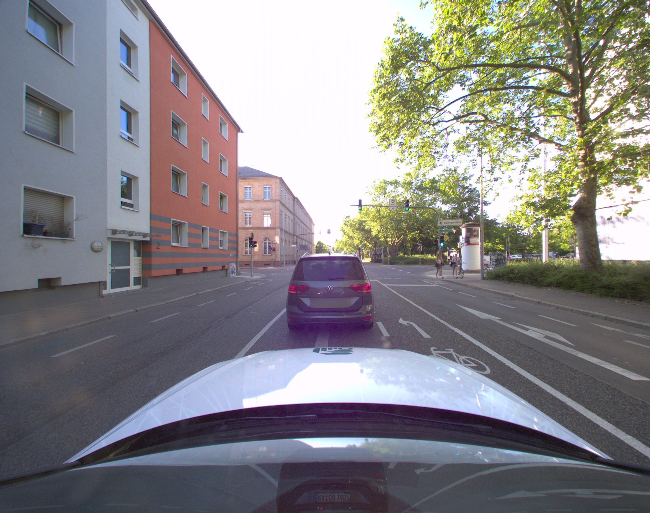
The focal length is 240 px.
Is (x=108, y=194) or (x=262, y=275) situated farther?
(x=262, y=275)

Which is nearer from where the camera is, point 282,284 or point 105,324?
point 105,324

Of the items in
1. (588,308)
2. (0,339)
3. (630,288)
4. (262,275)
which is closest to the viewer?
(0,339)

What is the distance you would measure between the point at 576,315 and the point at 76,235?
15.1m

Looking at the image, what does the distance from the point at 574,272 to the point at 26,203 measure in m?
17.9

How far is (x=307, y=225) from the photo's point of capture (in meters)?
68.8

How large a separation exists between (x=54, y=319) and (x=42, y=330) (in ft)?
3.68

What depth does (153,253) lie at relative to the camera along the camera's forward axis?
36.4ft

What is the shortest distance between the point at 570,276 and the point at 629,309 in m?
3.11

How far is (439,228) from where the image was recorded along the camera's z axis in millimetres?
18667

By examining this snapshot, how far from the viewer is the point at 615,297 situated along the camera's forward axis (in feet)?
25.8

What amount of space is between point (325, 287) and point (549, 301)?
27.1 ft

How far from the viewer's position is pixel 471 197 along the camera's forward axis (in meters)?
38.4

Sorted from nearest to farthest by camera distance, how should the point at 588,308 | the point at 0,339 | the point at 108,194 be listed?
the point at 0,339 → the point at 588,308 → the point at 108,194

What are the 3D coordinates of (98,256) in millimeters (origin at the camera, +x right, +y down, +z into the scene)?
(-8101, 37, 8541)

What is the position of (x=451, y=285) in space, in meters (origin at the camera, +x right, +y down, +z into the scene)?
(6.60, 1.63, 13.20)

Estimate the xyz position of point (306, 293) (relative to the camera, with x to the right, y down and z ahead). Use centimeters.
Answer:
(-43, 70, 449)

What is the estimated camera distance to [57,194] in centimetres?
730

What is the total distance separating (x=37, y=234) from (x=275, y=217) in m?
31.0

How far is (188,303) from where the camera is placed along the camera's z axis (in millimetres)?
8638

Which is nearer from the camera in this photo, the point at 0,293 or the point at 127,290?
the point at 0,293

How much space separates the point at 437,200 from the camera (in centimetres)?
3786

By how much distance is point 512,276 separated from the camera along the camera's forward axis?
12571 millimetres
